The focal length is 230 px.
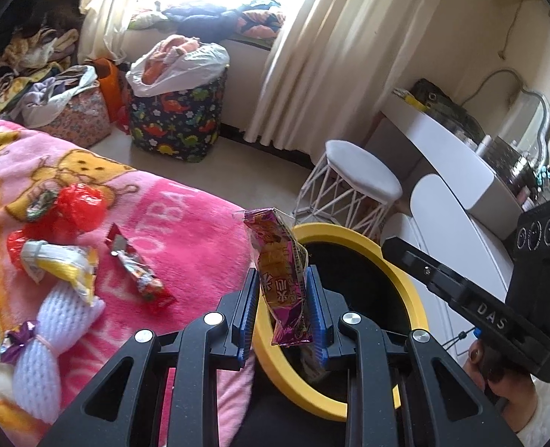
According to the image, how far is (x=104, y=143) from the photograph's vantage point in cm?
101.8

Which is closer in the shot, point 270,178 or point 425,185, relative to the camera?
point 425,185

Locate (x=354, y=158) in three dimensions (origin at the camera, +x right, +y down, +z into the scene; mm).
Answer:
(301, -246, 818)

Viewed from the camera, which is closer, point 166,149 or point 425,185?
point 425,185

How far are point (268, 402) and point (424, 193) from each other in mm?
770

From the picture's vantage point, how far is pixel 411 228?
0.694 metres

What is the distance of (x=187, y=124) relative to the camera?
0.961 meters

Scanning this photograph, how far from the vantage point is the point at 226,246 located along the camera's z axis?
0.286 meters

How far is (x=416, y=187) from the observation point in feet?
2.355

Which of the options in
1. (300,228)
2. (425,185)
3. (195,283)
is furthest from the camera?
(425,185)

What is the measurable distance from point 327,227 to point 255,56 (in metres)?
1.191

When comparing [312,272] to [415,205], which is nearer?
[312,272]

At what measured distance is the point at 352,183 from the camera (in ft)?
2.370

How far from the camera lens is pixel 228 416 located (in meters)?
0.153

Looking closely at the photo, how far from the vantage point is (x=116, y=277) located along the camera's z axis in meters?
0.196

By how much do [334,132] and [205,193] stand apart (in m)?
1.084

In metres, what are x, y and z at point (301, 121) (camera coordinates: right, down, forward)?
(0.146, -0.575, 1.210)

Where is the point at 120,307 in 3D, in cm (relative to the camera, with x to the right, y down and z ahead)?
(-15.4, 8.3, 17.9)

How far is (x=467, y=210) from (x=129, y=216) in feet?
2.443

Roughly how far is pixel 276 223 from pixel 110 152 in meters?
1.323

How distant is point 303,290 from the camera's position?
11.3 centimetres

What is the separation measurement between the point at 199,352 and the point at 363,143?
145.4 centimetres

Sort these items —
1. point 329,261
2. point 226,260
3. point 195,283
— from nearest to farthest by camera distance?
point 195,283, point 226,260, point 329,261
